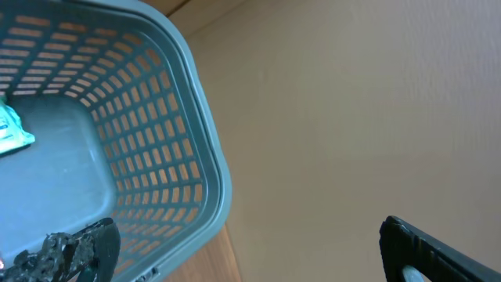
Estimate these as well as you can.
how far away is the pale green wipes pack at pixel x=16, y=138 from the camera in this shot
35.5cm

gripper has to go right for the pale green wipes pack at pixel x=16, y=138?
No

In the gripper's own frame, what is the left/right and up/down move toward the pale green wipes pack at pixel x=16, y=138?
Left: 33.1cm; down: 8.0cm

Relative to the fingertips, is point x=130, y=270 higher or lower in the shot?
Lower

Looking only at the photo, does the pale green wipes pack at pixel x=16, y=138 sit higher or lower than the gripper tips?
Higher

